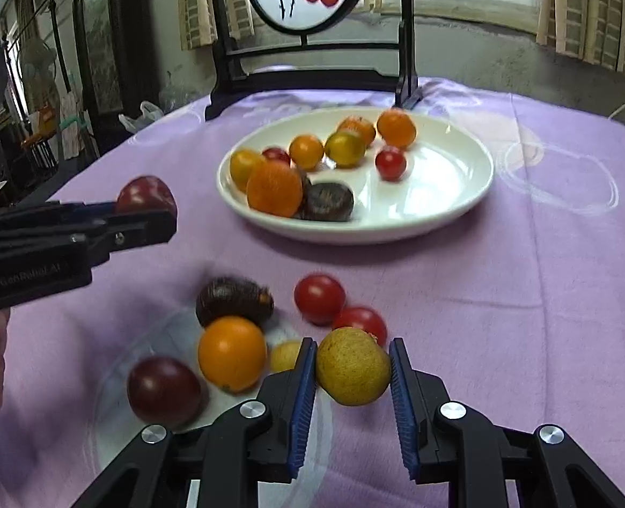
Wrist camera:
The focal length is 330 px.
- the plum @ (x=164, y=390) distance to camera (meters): 0.140
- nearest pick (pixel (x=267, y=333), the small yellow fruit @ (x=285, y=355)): small yellow fruit @ (x=285, y=355)
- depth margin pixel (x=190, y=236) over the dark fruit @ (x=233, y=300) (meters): 0.106
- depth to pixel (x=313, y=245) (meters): 0.248
